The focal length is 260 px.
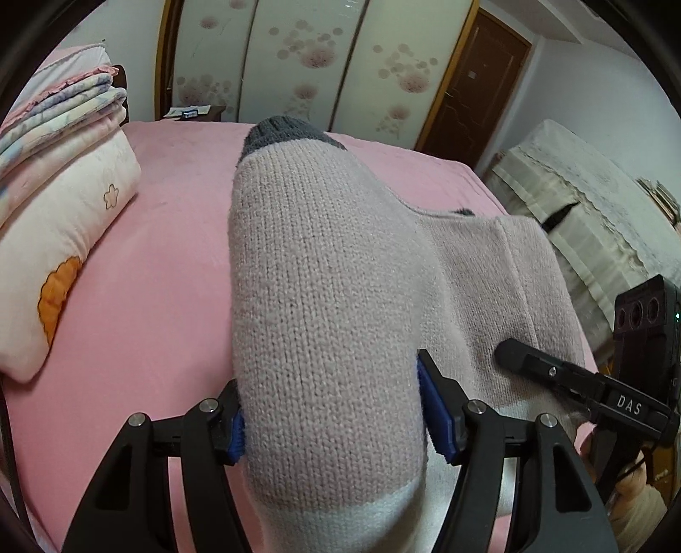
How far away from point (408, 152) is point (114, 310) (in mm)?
1426

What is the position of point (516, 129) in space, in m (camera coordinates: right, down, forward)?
(1.894, -1.695, 1.916)

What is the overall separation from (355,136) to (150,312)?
1915 mm

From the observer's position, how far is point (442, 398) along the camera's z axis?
0.080 m

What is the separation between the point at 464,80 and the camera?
1779mm

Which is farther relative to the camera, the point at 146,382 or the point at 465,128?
the point at 465,128

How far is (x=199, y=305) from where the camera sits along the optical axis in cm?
43.5

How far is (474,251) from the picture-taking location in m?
0.182

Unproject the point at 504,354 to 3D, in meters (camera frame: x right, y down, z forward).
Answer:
(0.109, 0.043, 0.144)

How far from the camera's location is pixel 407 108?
1.601m

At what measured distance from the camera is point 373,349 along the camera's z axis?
0.085m

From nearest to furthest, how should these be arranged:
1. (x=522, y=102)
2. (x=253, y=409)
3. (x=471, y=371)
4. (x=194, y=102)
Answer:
(x=253, y=409) → (x=471, y=371) → (x=194, y=102) → (x=522, y=102)

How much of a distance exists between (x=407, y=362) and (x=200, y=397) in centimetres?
36.8

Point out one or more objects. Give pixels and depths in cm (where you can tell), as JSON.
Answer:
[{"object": "pale pink knitted sweater", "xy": [324, 297], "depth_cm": 8.6}, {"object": "pillow", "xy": [55, 238]}, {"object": "pink bed", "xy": [162, 263], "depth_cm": 47.0}]

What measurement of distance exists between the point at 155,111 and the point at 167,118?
44.4cm

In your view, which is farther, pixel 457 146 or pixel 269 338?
pixel 457 146

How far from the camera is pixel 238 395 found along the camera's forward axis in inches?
3.33

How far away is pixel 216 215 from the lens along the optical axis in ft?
1.982
